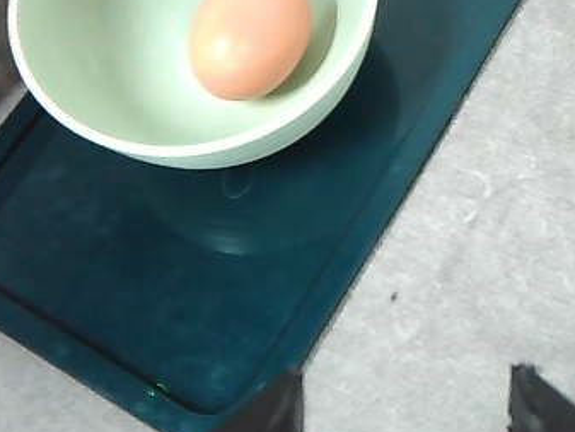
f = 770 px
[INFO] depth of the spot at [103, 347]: 31.0 centimetres
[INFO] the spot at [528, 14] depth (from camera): 32.4 centimetres
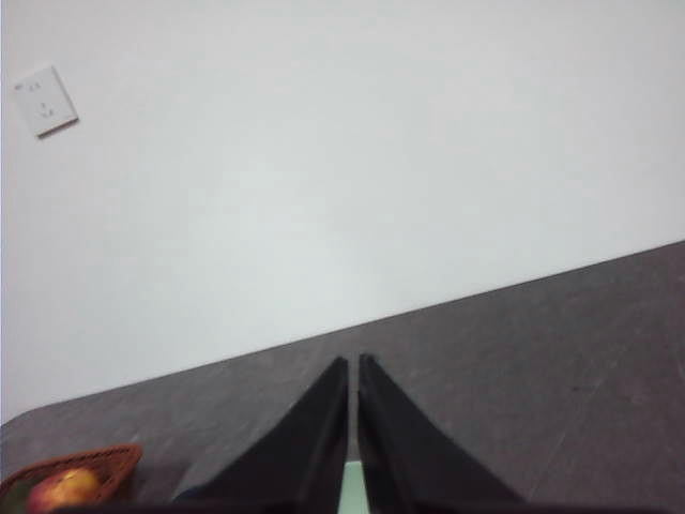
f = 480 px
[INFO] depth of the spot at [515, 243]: 73.5 centimetres
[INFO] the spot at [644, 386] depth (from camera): 44.9 centimetres
